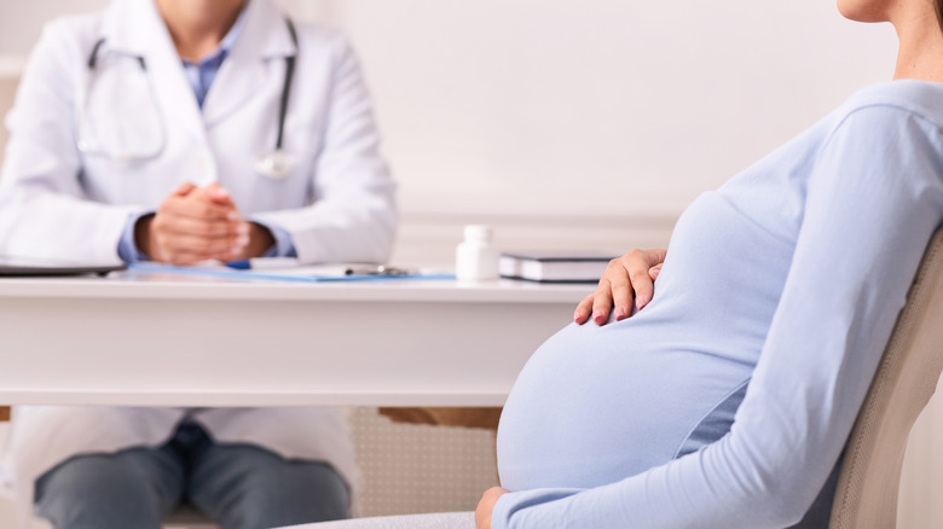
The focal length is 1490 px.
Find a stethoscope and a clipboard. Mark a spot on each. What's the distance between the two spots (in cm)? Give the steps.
Stethoscope: pixel (262, 164), depth ≈ 215.8 cm
Clipboard: pixel (281, 274), depth ≈ 170.8 cm
Offset across the image ≈ 17.7 cm
Depth offset = 215.8 − 170.8 = 45.0 cm
Straight-line distance = √(offset across the image² + depth offset²) = √(17.7² + 45.0²) = 48.4 cm
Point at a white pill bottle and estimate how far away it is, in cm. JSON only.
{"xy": [476, 255], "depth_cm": 171.5}
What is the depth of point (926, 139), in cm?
120.3
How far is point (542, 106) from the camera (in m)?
2.812
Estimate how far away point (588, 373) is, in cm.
131.8
